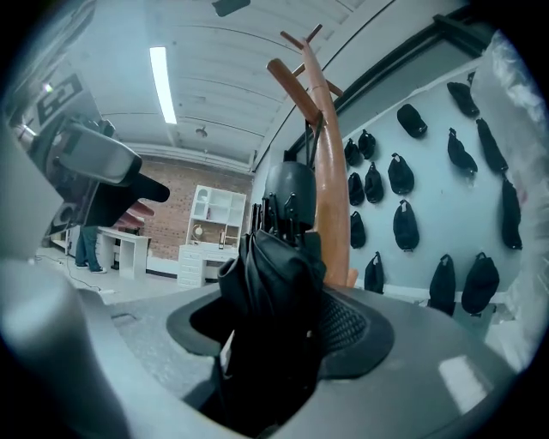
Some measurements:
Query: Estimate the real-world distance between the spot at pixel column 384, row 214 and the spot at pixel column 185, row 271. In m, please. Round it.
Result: about 2.6 meters
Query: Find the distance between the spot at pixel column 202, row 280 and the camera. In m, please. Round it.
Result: about 2.0 meters
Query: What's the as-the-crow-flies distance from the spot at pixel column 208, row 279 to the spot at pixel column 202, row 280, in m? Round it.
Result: about 0.5 meters
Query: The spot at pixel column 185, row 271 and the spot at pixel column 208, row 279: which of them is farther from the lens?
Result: the spot at pixel column 208, row 279
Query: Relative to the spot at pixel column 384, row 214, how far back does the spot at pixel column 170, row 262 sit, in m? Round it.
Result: about 1.5 meters
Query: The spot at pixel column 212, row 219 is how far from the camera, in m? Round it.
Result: about 2.4 meters
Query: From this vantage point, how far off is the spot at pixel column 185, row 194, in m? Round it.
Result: about 2.5 meters
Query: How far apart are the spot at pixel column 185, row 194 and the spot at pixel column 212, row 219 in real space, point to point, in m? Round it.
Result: about 0.9 meters
